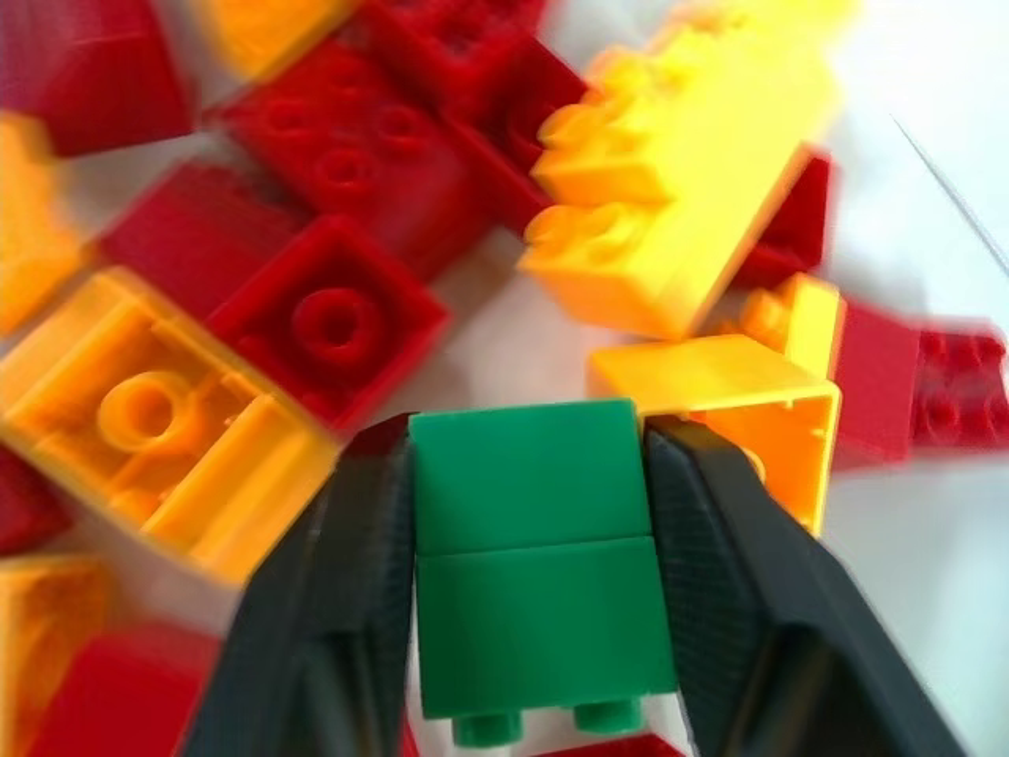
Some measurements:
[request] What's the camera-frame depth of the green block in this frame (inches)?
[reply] 3.2 in
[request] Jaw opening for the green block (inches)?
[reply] 0.8 in
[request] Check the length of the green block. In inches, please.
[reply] 1.3 in
